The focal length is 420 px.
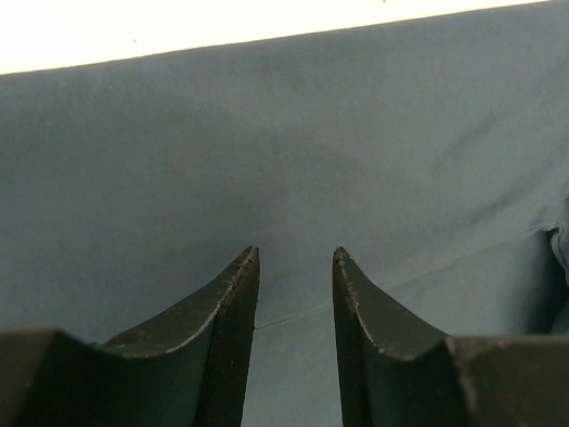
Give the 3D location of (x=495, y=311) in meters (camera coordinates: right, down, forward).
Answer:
(0.118, 0.055, 0.228)

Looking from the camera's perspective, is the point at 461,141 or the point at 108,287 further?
the point at 461,141

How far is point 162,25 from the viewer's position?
0.16 metres

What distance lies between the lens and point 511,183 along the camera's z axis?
0.681ft

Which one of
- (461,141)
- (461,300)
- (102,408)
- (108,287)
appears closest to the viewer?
(102,408)

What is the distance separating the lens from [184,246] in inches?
6.93

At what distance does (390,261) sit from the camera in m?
0.20

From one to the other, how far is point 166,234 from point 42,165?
0.05 m

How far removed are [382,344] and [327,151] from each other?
4.88 inches

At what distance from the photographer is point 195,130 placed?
16.9 cm

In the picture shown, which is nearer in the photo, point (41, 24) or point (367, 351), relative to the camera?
point (367, 351)

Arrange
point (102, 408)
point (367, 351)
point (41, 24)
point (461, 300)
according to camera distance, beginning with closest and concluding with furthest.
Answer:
point (102, 408)
point (367, 351)
point (41, 24)
point (461, 300)

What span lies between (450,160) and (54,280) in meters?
0.18

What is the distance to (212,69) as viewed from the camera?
16.7cm

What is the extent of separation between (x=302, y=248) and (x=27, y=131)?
11.4cm

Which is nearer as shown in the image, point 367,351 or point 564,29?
point 367,351

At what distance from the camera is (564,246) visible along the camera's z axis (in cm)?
21.7

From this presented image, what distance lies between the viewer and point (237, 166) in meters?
0.17

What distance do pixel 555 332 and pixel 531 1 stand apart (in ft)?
0.57

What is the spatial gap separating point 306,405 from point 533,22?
0.726 feet

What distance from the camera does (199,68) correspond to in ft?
0.54

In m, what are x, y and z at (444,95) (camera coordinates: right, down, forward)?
(0.076, -0.056, 0.193)

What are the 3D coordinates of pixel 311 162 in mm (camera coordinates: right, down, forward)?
(12, -22, 183)
